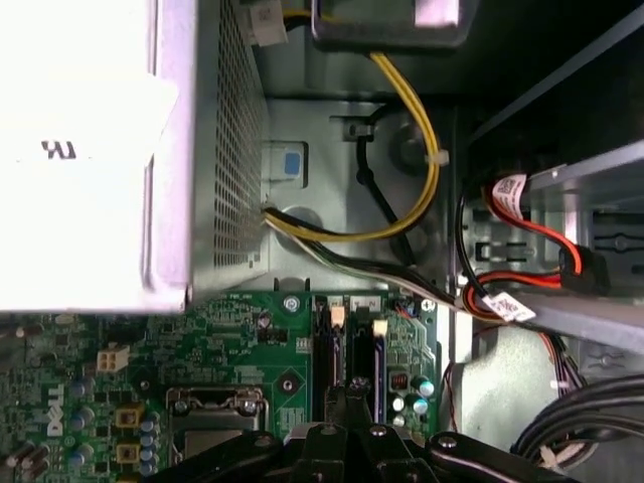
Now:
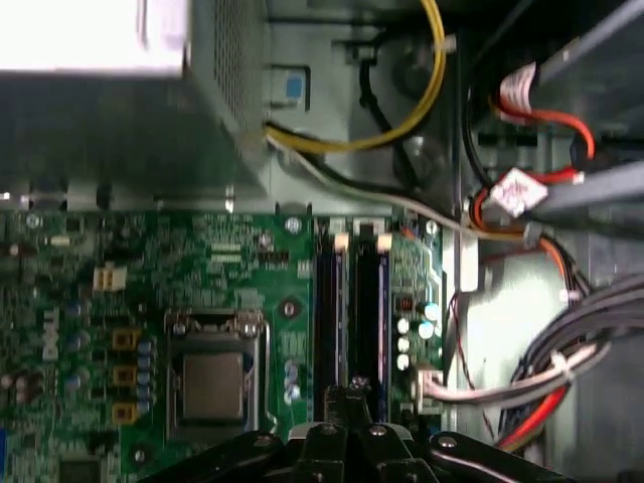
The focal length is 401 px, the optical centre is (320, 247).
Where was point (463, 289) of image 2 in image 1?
[457, 361]
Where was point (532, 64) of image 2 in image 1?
[523, 175]
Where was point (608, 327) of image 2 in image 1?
[596, 427]
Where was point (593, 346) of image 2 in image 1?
[581, 444]
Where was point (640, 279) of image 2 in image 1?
[626, 384]
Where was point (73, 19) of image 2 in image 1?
[83, 266]
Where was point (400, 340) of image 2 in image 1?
[396, 419]
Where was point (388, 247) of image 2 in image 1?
[384, 330]
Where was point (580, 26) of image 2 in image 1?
[567, 153]
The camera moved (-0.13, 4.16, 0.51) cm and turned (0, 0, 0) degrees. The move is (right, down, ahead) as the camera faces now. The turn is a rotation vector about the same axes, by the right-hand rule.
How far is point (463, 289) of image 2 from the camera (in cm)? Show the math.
Match in image 1: (457, 361)
Lens distortion: small
Without the rotation = (457, 361) rotated by (0, 0, 0) degrees = (457, 361)
Shift in y = 361 - 289 = 72 px
Pixels from centre = 361 - 247 = 114 px
Depth = (focal length · move down - pixels from centre · move ahead) / shift = (401 · 4.16 - 114 · 0.51) / 72 = (1668.16 - 58.14) / 72 = 1610.02 / 72 = 22.4 cm
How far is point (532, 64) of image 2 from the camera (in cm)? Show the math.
Match in image 1: (523, 175)
Lens distortion: small
Without the rotation = (523, 175) rotated by (0, 0, 0) degrees = (523, 175)
Shift in y = 175 - 64 = 111 px
Pixels from centre = 175 - 247 = -72 px
Depth = (focal length · move down - pixels from centre · move ahead) / shift = (401 · 4.16 - (-72) · 0.51) / 111 = (1668.16 - (-36.72)) / 111 = 1704.88 / 111 = 15.4 cm
